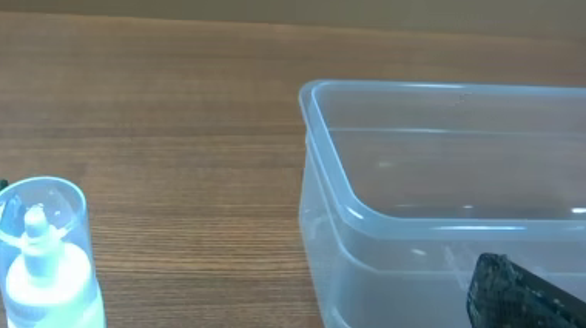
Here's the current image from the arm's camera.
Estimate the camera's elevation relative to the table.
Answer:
25.0 centimeters
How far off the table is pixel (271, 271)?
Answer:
0.0 centimeters
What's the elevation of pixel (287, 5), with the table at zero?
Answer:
2.5 centimeters
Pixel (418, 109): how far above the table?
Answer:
8.2 centimeters
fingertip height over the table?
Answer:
17.0 centimeters
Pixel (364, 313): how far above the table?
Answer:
3.3 centimeters
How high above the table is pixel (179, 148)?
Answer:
0.0 centimeters
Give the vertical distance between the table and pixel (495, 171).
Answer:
2.8 centimeters
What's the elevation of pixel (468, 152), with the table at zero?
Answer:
4.6 centimeters
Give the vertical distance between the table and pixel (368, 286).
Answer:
5.4 centimeters
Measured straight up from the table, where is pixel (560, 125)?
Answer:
7.0 centimeters
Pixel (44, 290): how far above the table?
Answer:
11.5 centimeters
